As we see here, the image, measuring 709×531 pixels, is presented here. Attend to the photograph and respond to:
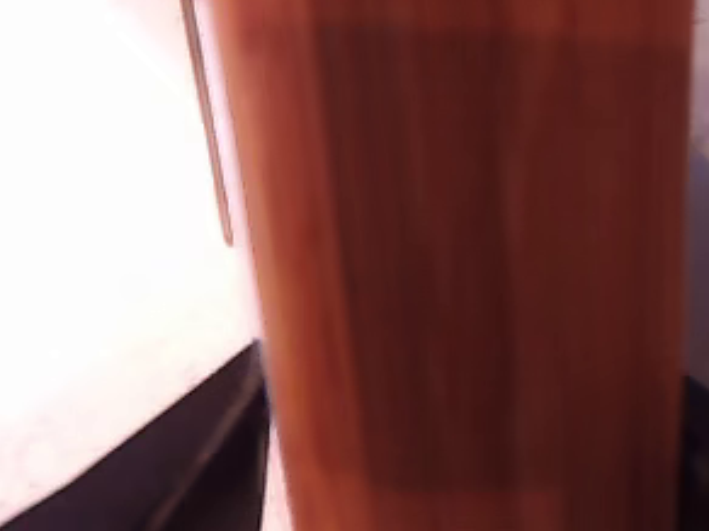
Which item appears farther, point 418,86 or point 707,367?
point 707,367

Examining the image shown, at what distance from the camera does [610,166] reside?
0.255 ft

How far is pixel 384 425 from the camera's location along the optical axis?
0.088 m

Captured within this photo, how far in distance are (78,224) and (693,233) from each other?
22.6 centimetres

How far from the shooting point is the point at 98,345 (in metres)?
0.328

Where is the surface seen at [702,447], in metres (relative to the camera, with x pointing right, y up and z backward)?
(0.033, -0.017, -0.104)

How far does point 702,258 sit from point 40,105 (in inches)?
14.04

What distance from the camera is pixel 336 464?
9.1cm

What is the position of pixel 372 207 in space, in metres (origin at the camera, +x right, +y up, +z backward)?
(0.001, 0.004, -0.078)

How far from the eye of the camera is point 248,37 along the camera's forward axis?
0.073 m

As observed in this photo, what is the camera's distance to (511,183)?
0.254ft

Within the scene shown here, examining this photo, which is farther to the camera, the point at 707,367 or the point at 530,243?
the point at 707,367

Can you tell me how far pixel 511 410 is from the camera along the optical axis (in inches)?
3.45

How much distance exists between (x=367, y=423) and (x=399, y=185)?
0.021m

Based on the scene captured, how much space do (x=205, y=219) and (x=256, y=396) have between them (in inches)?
9.67

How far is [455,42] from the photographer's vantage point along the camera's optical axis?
0.236 feet

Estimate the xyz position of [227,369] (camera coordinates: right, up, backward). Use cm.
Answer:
(-1.4, -1.2, -12.7)

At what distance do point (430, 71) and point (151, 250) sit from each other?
0.966 feet

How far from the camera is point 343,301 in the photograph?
8.3cm

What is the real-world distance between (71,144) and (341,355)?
396mm
